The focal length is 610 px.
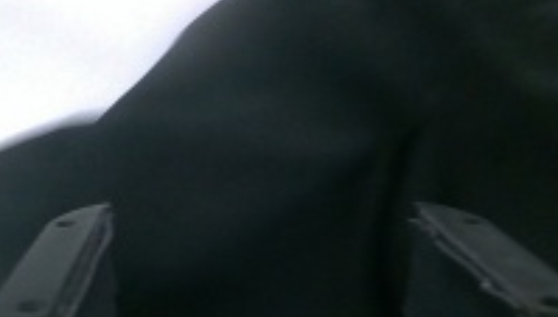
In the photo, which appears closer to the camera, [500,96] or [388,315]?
[388,315]

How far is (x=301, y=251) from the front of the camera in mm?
150

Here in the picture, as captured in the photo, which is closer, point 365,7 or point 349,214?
point 349,214

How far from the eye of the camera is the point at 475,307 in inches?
3.07

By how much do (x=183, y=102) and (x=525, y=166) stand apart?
9.8 centimetres

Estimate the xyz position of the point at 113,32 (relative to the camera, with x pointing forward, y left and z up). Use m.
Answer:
(0.218, 0.059, 0.045)

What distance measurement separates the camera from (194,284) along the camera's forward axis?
0.458ft

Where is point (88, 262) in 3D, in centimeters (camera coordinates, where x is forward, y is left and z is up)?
(8.1, 2.6, -1.4)

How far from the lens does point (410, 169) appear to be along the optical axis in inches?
6.76

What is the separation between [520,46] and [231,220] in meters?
0.107

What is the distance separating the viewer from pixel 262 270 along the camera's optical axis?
0.145 meters

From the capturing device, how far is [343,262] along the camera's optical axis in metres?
0.149

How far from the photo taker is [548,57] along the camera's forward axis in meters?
0.197

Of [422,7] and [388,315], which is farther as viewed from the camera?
[422,7]

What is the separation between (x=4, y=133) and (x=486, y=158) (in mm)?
145

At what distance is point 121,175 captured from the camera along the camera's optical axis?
0.537 ft

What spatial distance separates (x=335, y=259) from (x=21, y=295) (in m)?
0.093

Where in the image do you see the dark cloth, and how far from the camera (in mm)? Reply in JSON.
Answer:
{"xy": [522, 60], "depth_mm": 195}
